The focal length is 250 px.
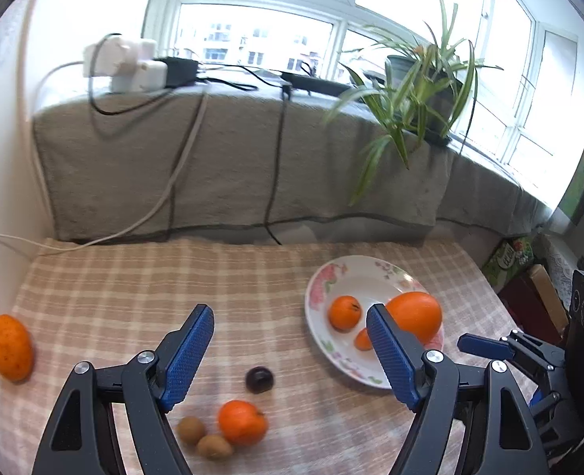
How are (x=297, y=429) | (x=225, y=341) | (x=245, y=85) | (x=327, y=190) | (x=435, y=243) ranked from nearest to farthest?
(x=297, y=429) < (x=225, y=341) < (x=245, y=85) < (x=327, y=190) < (x=435, y=243)

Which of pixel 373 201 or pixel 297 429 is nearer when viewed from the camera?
pixel 297 429

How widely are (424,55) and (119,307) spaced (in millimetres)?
481

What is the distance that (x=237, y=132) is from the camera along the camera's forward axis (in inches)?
10.11

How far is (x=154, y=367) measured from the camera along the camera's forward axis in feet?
0.211

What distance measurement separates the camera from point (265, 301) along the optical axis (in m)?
0.274

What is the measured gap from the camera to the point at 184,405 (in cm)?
16.3

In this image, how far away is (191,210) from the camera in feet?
1.006

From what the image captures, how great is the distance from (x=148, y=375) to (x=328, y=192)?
1.046 ft

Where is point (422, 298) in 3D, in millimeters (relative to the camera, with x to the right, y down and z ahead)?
(140, 65, 230)

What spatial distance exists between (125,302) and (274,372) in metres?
0.181

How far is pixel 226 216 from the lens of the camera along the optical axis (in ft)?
1.070

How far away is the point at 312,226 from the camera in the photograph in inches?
15.24

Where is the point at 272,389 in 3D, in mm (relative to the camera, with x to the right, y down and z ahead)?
(-18, 142, 196)

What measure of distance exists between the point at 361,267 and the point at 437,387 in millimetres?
262

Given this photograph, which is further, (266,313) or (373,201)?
(373,201)

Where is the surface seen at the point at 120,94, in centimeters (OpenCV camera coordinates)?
(-19.6, -16.6, 19.2)

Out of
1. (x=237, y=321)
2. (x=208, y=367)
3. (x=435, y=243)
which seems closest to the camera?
(x=208, y=367)

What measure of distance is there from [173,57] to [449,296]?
0.534 metres

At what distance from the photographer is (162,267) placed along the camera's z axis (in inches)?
10.66

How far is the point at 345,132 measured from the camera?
0.286 meters

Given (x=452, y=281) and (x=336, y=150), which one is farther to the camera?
(x=452, y=281)

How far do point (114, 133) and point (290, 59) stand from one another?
3.051 feet
